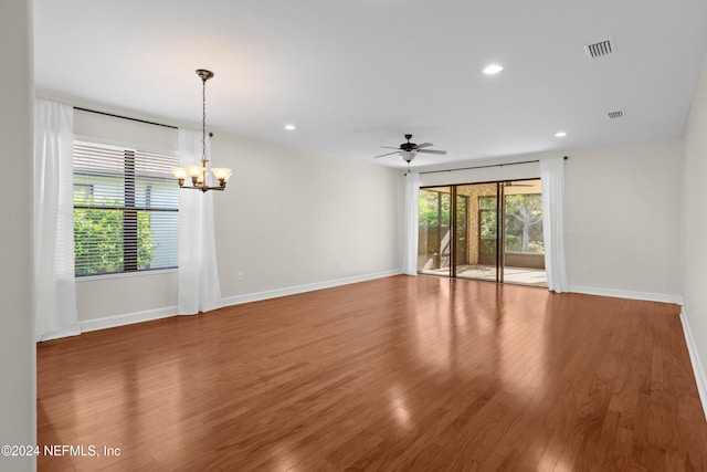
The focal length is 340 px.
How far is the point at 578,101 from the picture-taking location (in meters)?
4.09

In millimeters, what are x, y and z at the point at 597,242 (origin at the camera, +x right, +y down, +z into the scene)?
(4641, 126, 6531)

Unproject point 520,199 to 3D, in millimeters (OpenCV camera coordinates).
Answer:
(3704, -807, 7586)

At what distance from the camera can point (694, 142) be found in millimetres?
3867

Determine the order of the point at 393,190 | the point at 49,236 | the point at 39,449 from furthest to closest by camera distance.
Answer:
1. the point at 393,190
2. the point at 49,236
3. the point at 39,449

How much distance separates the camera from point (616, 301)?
19.7ft

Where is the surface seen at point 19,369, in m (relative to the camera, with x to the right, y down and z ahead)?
(-1.06, 0.42, 1.09)

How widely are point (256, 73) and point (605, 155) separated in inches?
253

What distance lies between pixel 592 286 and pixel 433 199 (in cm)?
394

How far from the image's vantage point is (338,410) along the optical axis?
249 centimetres

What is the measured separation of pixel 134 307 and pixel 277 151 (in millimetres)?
3426

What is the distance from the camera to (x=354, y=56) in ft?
10.1

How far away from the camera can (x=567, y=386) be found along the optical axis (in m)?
2.87

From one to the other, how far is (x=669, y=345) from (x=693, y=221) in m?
1.41

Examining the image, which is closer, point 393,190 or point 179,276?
point 179,276

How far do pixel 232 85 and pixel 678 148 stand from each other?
7050 mm

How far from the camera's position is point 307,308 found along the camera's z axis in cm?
549

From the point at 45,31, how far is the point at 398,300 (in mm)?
5467

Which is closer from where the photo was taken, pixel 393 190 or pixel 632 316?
pixel 632 316

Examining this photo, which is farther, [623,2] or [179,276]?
[179,276]

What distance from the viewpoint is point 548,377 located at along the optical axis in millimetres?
3025

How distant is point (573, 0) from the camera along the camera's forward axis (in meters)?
2.28

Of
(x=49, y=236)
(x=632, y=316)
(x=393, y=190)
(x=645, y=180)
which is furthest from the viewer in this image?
(x=393, y=190)
